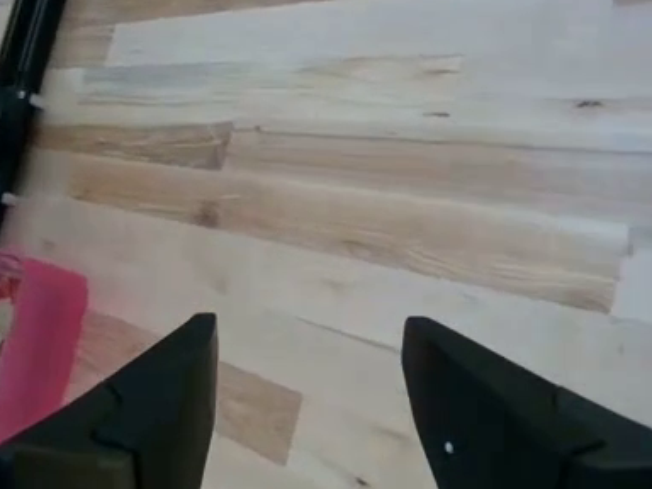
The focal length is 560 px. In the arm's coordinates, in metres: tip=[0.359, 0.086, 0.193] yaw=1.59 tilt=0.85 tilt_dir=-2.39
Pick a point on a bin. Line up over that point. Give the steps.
Bin: at (50, 303)
Spot straight below the gripper: (538, 362)
Error right in the image ≈ -0.349 m
Error up in the image ≈ 0.050 m
Image right, in the arm's axes = (cos(yaw), sin(yaw)) = (cos(1.59), sin(1.59)) = (-0.019, 1.000)
Image up, in the arm's axes = (-sin(yaw), cos(yaw)) = (-1.000, -0.019)
Move = error right × image right + error up × image up = -0.349 × (-0.019, 1.000) + 0.050 × (-1.000, -0.019) = (-0.043, -0.350) m
Goal = tip + move = (0.359, 0.086) + (-0.043, -0.350) = (0.316, -0.264) m
Length of the move = √((-0.043)² + (-0.350)²) = 0.353 m
Lined up to begin with (within 0.02 m)? 0.353 ≥ 0.02, so no
